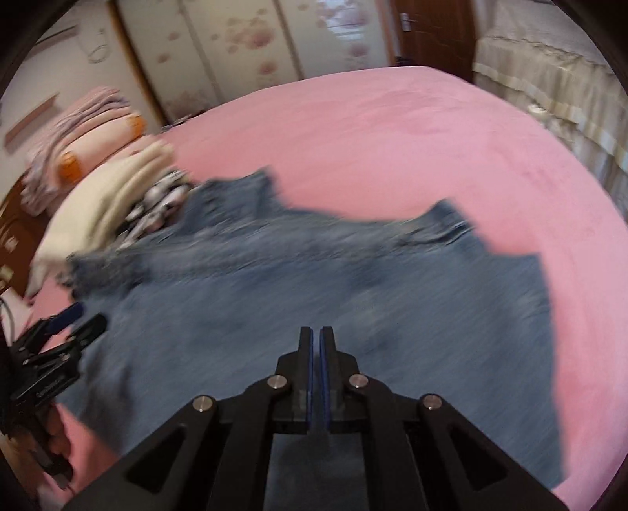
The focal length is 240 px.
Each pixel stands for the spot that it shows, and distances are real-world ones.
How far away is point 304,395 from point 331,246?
15.6 cm

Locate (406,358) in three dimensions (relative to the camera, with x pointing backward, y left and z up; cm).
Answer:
(-14.5, -6.1, -5.9)

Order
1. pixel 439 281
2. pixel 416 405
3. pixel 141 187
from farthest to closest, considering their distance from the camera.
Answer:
1. pixel 141 187
2. pixel 439 281
3. pixel 416 405

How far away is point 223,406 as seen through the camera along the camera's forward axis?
0.214 ft

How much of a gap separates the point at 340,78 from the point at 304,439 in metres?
1.128

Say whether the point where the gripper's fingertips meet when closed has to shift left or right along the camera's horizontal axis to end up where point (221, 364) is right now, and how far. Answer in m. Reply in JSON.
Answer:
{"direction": "left", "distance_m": 0.077}

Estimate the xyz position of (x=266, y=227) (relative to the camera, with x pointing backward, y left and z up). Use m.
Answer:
(-0.240, 0.049, 0.045)

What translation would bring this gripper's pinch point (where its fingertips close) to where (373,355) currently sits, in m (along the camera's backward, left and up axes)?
(-0.023, -0.039, -0.021)

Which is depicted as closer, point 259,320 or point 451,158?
point 259,320

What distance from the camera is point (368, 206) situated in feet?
0.812

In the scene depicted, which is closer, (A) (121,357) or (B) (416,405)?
(B) (416,405)

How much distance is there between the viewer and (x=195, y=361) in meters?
0.181

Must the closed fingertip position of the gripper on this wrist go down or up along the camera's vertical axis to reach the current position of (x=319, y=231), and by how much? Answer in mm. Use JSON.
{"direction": "up", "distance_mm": 74}

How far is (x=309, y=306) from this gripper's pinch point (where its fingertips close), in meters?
0.054

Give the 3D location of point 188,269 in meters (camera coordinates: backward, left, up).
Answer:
(-0.247, 0.144, 0.002)

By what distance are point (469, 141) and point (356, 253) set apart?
29.6 centimetres

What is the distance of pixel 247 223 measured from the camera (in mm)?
251

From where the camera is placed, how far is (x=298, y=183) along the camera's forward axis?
0.998 feet

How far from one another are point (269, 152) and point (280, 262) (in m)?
0.288

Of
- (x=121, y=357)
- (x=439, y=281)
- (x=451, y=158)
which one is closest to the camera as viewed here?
(x=439, y=281)

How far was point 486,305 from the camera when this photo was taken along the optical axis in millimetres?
145

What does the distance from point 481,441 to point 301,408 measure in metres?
0.057

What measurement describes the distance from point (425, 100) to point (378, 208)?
43.2 centimetres

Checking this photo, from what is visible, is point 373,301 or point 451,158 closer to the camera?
point 373,301

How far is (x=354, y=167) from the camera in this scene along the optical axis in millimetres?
298

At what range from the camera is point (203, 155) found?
0.522 m

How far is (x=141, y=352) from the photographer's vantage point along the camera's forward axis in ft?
0.643
